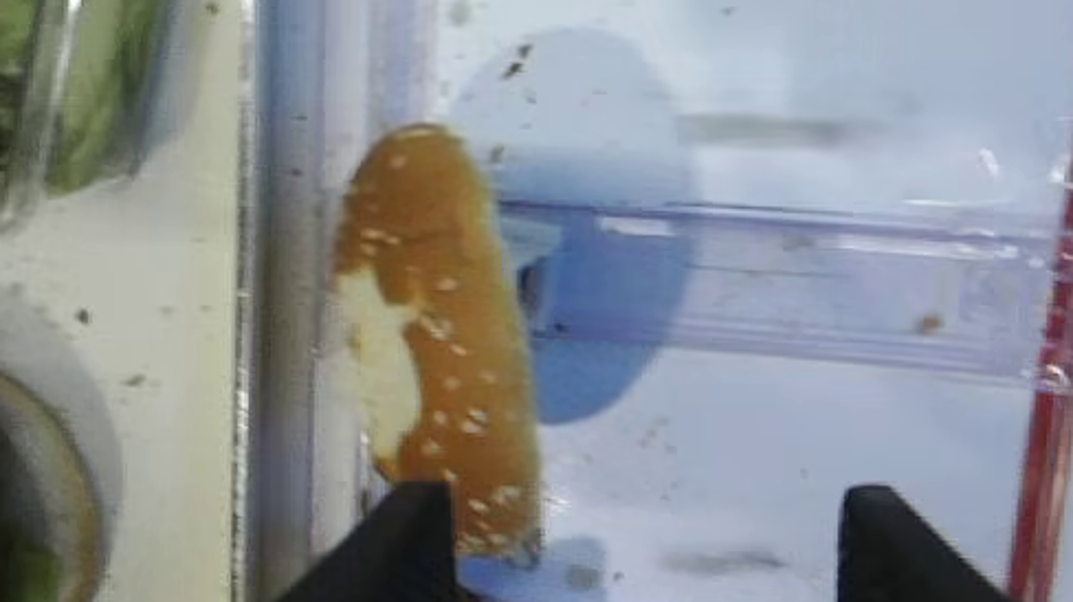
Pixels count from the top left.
- Give an estimate of the overall length of the bun at <425, 273>. Tell me briefly.
- Probably 8.3 cm.
